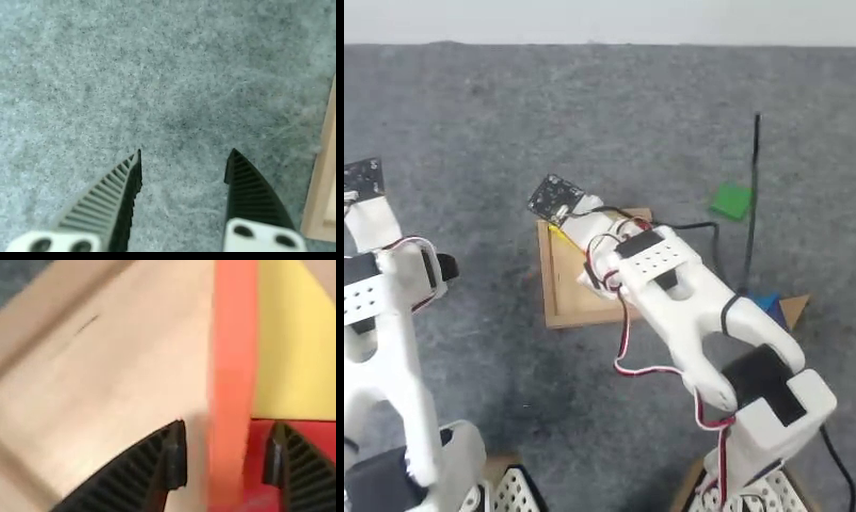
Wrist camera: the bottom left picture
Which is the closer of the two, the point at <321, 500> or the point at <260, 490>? the point at <321, 500>
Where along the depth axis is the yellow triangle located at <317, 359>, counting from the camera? roughly 5.0 inches
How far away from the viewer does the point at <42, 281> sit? roughly 4.7 inches
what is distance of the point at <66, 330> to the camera roughly 4.9 inches
